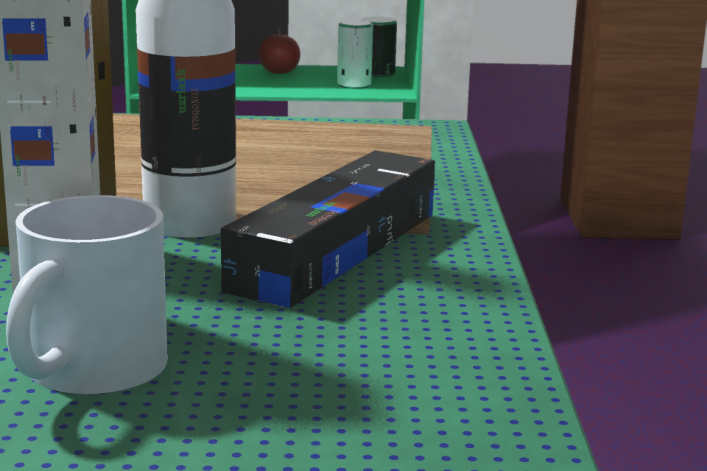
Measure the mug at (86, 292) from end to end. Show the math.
Physical size ≈ 10.0 cm
Edges: (86, 196), (86, 393)
Apparent size = 393 - 196 = 197 px
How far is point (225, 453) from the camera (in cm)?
52.8
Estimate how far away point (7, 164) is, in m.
0.62
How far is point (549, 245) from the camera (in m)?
3.27
